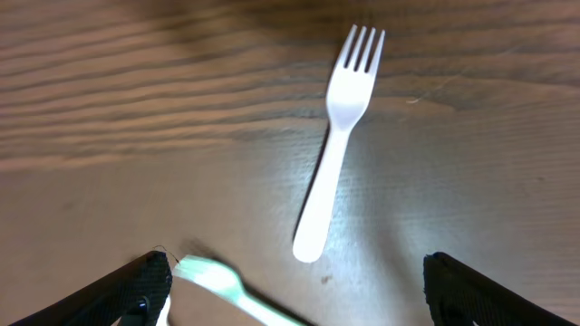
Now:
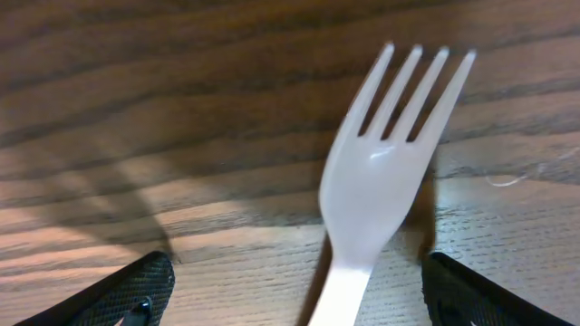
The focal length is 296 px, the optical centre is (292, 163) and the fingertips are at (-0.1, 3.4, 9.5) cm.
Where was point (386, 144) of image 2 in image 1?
[356, 73]
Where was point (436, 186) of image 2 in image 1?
[377, 101]
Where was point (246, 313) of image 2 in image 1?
[278, 181]
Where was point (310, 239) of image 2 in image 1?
[319, 128]
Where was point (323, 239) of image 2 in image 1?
[326, 127]
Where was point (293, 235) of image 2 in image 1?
[310, 126]
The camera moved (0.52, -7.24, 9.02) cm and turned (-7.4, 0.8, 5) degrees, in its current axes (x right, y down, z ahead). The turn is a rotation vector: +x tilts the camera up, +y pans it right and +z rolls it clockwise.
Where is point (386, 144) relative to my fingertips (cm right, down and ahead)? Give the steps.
Same point in image 1: (356, 73)
Lens distortion: small
With the camera's turn undone = (356, 73) rotated by (7.4, -0.8, -5) degrees = (345, 24)
Shift in y = 24 - 144 = -120 px
Pixels from centre = 24 - 163 = -139 px
Depth = (focal length * move down - pixels from centre * move ahead) / shift = (296 * (-7.24) - (-139) * 9.02) / (-120) = (-2143.04 - (-1253.78)) / (-120) = -889.26 / (-120) = 7.4 cm
Right of the camera = (x - centre x) * depth / focal length = (386 - 292) * 7.4 / 296 = 2.4 cm
Down from the camera = (y - centre y) * depth / focal length = (144 - 163) * 7.4 / 296 = -0.5 cm
From the fingertips = (right, down, depth) - fingertips = (2.4, -0.5, 7.4) - (-0.1, 3.4, 9.5) = (2.5, -3.9, -2.1) cm
Between the fingers? no
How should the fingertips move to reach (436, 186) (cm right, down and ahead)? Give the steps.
Same point in image 1: (377, 101)
Lens distortion: small
With the camera's turn undone = (377, 101) rotated by (7.4, -0.8, -5) degrees = (368, 53)
Shift in y = 53 - 186 = -133 px
Pixels from centre = 53 - 163 = -110 px
Depth = (focal length * move down - pixels from centre * move ahead) / shift = (296 * (-7.24) - (-110) * 9.02) / (-133) = (-2143.04 - (-992.2)) / (-133) = -1150.84 / (-133) = 8.7 cm
Right of the camera = (x - centre x) * depth / focal length = (436 - 292) * 8.7 / 296 = 4.2 cm
Down from the camera = (y - centre y) * depth / focal length = (186 - 163) * 8.7 / 296 = 0.7 cm
From the fingertips = (right, down, depth) - fingertips = (4.2, 0.7, 8.7) - (-0.1, 3.4, 9.5) = (4.3, -2.7, -0.8) cm
Between the fingers? no
